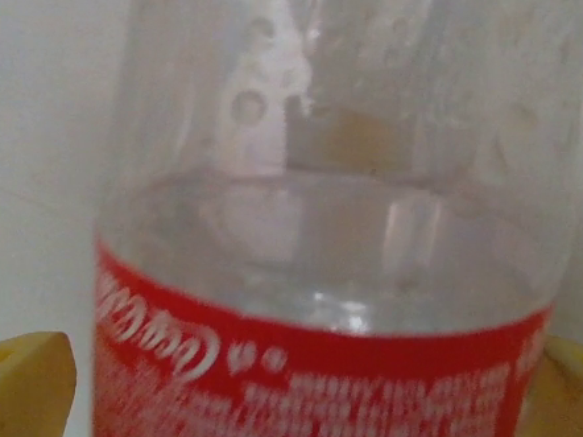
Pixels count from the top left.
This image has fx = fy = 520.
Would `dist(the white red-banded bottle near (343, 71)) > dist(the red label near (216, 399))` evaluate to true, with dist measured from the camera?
Yes
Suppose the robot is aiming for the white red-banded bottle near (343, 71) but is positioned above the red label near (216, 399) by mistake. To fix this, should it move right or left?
Right
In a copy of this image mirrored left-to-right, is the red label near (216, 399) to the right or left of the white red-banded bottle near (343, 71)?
Right
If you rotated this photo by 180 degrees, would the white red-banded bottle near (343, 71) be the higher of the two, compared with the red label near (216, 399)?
No
